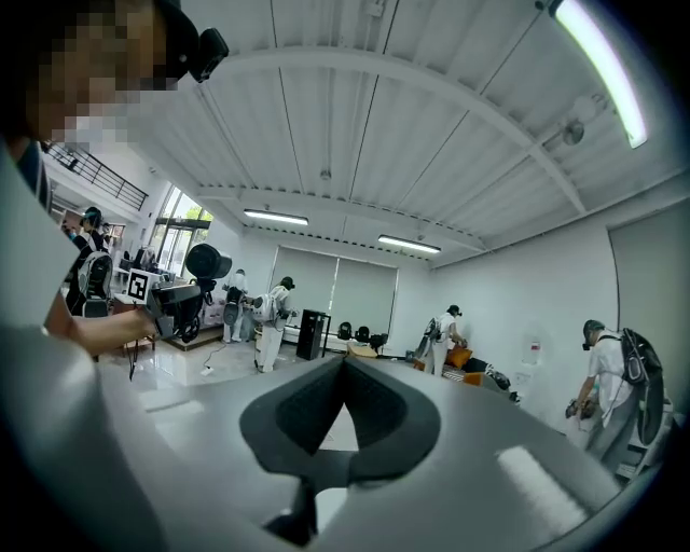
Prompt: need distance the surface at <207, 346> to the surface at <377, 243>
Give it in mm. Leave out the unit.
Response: 4696

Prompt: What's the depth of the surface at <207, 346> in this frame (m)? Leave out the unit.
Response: 2.577

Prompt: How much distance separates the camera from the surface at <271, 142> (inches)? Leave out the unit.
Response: 58.9

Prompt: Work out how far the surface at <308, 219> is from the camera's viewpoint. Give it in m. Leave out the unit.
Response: 3.508

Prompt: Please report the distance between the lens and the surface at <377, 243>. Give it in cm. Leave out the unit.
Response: 431.4

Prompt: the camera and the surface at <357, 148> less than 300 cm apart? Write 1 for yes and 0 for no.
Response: 1

